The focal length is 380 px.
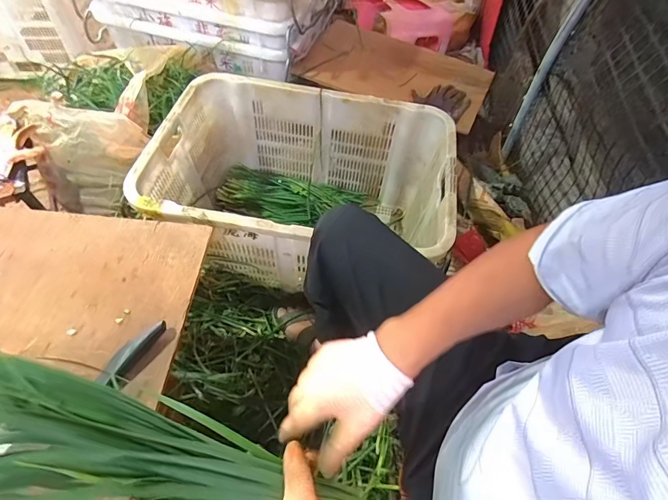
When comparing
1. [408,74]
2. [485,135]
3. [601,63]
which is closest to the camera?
[601,63]

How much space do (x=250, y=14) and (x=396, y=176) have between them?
0.611 m

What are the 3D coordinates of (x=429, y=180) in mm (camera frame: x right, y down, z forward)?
(279, -202, 1097)

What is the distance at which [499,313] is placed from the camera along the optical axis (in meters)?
0.423

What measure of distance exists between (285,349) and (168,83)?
2.764 feet

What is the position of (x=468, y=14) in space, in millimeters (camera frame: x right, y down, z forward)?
(574, -1007, 1610)

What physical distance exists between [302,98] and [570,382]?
2.993 ft

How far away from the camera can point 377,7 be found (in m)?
1.508

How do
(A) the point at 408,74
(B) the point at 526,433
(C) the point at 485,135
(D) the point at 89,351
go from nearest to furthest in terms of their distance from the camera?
(B) the point at 526,433
(D) the point at 89,351
(A) the point at 408,74
(C) the point at 485,135

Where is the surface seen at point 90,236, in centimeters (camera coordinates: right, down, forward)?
(-40.8, -2.3, 63.3)

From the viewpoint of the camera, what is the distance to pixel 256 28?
106.0 cm

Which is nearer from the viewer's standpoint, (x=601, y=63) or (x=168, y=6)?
(x=601, y=63)

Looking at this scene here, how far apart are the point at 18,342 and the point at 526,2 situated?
1.626m

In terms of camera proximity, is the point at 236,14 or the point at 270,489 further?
the point at 236,14

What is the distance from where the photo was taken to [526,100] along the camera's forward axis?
3.552 feet

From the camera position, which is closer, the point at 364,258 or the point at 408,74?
the point at 364,258

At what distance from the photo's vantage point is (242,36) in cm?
108.5

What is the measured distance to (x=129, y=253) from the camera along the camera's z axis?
622 mm

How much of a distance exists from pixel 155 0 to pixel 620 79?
117.9 centimetres

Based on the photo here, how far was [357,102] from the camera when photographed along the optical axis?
0.986 meters

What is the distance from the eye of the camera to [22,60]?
1.431 metres

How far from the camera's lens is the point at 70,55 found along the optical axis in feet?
4.888

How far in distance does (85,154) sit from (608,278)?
1049 millimetres
